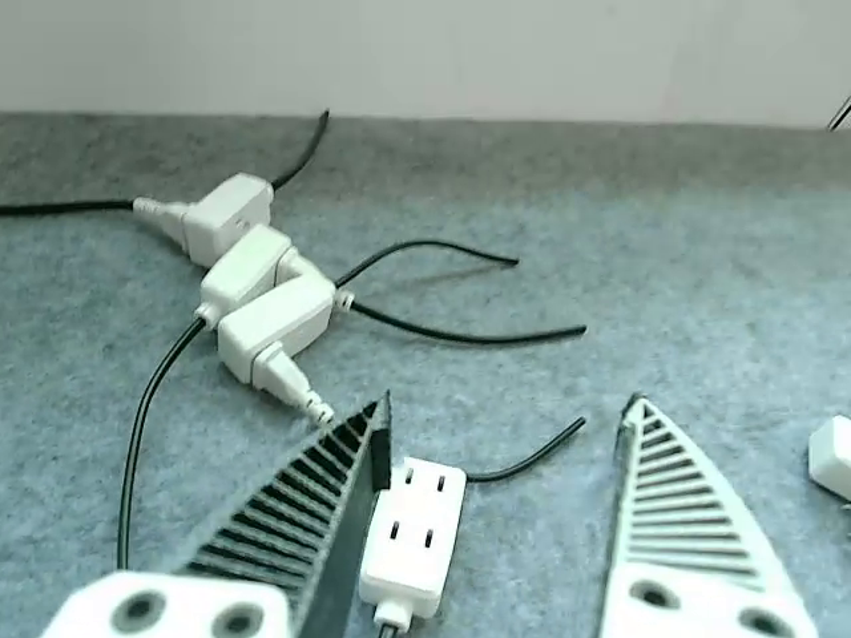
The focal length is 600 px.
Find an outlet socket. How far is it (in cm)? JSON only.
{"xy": [410, 525], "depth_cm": 20.7}
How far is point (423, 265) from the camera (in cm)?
33.7
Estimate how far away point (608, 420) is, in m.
0.280
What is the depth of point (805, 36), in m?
0.507
